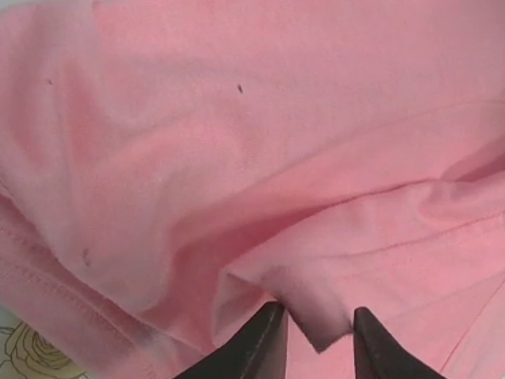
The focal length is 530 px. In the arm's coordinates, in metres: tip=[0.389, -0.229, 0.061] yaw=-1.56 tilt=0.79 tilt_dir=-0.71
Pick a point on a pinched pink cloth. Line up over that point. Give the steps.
Pinched pink cloth: pixel (321, 314)
Going straight down, the gripper lands at: (306, 309)
Error right in the image: about 0.005 m
Error up in the image: about -0.002 m
Image right, in the arm's axes = (cos(yaw), sin(yaw)) = (cos(-1.56), sin(-1.56)) = (0.011, -1.000)
Image up, in the arm's axes = (-sin(yaw), cos(yaw)) = (1.000, 0.011)
Move = error right * image right + error up * image up = 0.005 * (0.011, -1.000) + (-0.002) * (1.000, 0.011) = (-0.002, -0.005) m
New position = tip + move = (0.389, -0.229) + (-0.002, -0.005) = (0.387, -0.234) m
Length of the move = sqrt((-0.002)^2 + (-0.005)^2) = 0.005 m
Already lined up (within 0.02 m)? 0.005 < 0.02, so yes
